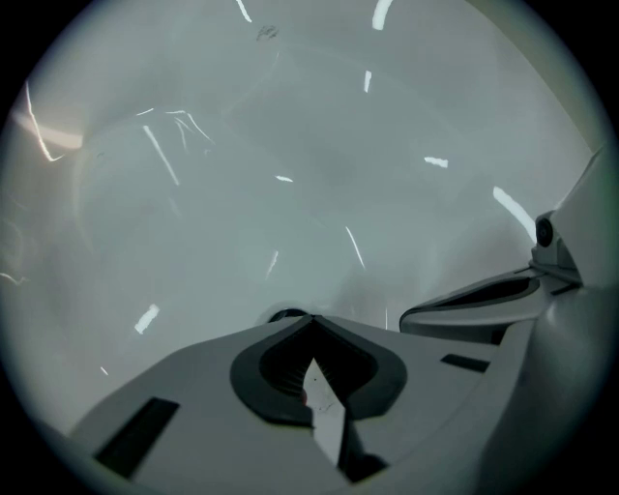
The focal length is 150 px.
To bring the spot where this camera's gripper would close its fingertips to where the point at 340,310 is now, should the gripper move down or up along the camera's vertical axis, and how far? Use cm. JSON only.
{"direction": "down", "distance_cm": 2.7}

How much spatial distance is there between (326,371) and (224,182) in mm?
239

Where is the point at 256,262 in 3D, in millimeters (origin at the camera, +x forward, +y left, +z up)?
(159, 60, -19)

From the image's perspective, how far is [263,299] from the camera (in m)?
0.148

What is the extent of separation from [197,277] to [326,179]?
198mm

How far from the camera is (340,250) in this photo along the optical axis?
189mm

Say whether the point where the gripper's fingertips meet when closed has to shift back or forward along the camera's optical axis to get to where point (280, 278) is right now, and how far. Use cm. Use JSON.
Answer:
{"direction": "forward", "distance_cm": 5.2}

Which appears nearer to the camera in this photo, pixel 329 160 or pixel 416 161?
pixel 416 161

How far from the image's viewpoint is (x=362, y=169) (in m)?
0.172

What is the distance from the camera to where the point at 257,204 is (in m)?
0.179

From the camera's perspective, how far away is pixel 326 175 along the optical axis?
18.8 centimetres

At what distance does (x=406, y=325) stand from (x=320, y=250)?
12.6 cm

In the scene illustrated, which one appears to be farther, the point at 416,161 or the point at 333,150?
the point at 333,150

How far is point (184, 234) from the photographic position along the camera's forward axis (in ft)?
0.455

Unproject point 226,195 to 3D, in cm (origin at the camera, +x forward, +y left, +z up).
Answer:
(17.1, 10.9, 6.6)

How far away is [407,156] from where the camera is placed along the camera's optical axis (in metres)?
0.142

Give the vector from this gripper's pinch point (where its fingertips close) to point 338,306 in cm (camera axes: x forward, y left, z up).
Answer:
(6.1, -2.7, -2.2)

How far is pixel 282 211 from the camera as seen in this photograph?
184 mm

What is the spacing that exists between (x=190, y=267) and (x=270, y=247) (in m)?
0.093

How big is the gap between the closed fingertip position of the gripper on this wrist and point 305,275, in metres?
0.066

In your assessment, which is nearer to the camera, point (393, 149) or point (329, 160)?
point (393, 149)

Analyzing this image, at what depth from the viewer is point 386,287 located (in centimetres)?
18.6

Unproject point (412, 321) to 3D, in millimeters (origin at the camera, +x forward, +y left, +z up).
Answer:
(74, -64, -47)
